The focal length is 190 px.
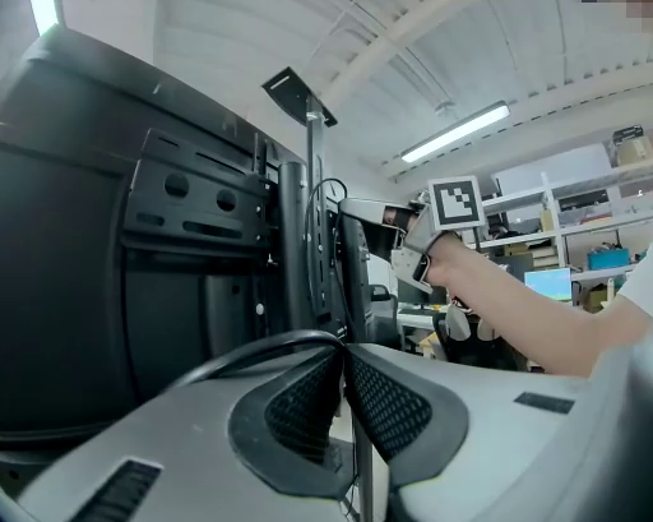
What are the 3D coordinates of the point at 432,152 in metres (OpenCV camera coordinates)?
(1.673, -1.714, 2.508)

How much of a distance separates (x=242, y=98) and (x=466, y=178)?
212.4 centimetres

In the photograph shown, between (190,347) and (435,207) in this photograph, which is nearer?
(435,207)

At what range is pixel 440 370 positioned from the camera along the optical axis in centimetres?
6.6

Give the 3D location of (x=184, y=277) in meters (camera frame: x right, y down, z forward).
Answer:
(-0.214, 0.028, 0.260)

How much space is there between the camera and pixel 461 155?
2313 mm

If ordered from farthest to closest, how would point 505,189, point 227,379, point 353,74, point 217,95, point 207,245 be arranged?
point 505,189
point 217,95
point 353,74
point 207,245
point 227,379

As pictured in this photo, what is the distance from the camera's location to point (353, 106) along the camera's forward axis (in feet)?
5.437

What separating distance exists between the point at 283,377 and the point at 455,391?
0.066 meters

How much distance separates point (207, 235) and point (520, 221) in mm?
4384

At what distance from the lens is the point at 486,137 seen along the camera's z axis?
76.52 inches

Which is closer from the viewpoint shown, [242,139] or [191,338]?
[191,338]

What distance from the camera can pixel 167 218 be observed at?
0.178m

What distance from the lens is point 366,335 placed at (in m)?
0.474

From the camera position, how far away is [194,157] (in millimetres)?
202

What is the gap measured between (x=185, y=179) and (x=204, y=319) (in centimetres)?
20.4

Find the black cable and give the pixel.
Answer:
[234, 355]

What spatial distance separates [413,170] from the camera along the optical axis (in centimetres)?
300.1
